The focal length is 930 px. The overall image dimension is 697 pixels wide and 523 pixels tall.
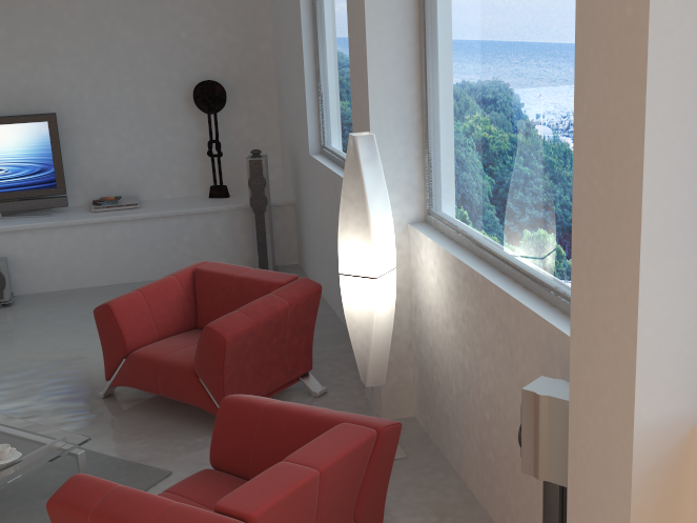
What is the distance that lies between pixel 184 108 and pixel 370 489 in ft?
19.5

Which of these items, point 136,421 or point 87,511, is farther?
point 136,421

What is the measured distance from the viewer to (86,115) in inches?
350

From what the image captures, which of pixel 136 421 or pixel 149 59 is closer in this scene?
pixel 136 421

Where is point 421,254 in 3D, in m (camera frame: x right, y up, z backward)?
(0.40, 0.04, -5.14)

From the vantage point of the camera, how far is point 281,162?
9439 mm

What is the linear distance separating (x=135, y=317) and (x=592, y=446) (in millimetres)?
3710

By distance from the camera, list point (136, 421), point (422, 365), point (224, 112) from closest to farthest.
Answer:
point (422, 365) → point (136, 421) → point (224, 112)

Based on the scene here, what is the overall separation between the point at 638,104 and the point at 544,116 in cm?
132

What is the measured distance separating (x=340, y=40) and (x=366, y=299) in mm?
2801

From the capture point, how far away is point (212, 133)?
920 cm

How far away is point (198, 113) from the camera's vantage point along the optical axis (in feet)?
29.9

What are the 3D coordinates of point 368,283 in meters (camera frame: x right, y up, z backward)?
(0.10, -0.11, -4.83)

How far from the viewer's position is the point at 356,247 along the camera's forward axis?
4.82m

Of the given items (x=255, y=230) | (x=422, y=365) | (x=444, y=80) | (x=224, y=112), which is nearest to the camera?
(x=444, y=80)

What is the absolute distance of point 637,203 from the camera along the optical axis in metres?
2.49

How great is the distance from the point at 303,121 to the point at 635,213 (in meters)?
5.77

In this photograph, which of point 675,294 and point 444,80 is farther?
point 444,80

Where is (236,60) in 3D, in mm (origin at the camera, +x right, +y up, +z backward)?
(-1089, 1946, -9082)

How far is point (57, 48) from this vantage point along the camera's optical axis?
867 cm

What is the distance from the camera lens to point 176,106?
906 cm

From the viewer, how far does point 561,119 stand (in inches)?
141

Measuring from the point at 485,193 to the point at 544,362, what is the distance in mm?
1066
